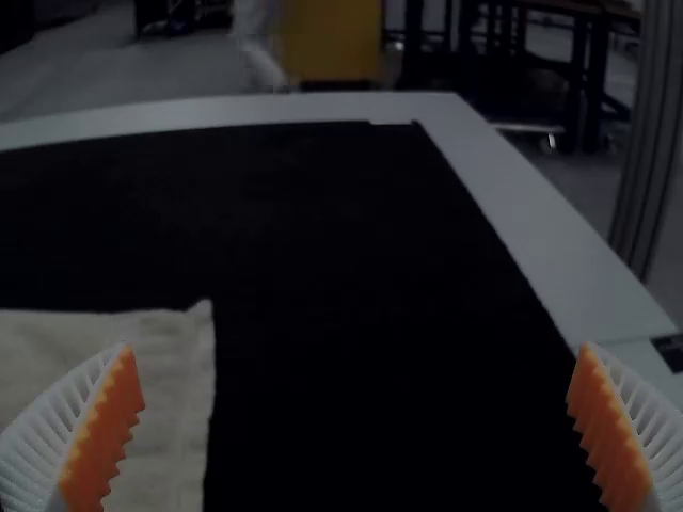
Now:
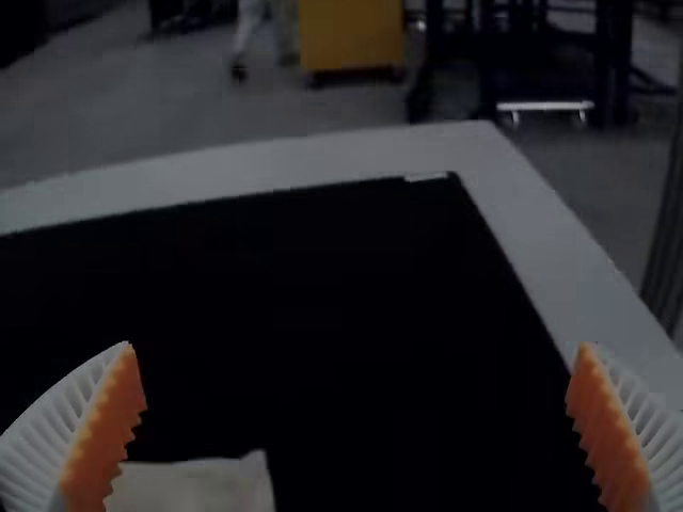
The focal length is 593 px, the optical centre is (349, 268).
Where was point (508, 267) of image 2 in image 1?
[466, 185]
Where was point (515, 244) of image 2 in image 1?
[474, 175]
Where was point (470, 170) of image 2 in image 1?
[434, 124]
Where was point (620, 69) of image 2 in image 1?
[592, 96]
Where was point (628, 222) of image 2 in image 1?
hidden
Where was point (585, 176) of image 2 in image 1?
hidden
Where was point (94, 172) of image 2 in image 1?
[76, 114]
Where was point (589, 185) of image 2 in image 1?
hidden
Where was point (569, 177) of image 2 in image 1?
hidden
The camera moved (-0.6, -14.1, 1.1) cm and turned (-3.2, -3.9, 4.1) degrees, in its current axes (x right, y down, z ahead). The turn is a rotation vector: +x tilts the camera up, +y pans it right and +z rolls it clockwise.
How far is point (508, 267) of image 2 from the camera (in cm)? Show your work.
Match in image 1: (466, 185)
Lens distortion: small
With the camera's turn undone = (466, 185) rotated by (3.2, 3.9, -4.1) degrees = (502, 139)
Disparity in y = 139 - 267 = -128 px
Pixels from centre = 139 - 268 = -129 px
Depth = (focal length × move down - pixels from centre × move ahead) / disparity = (593 × (-14.1) - (-129) × 1.1) / (-128) = (-8361.3 - (-141.9)) / (-128) = -8219.4 / (-128) = 64.2 cm
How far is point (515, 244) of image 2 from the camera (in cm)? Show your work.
Match in image 1: (474, 175)
Lens distortion: too large to triangulate
Depth by eye ≈ 68.6 cm
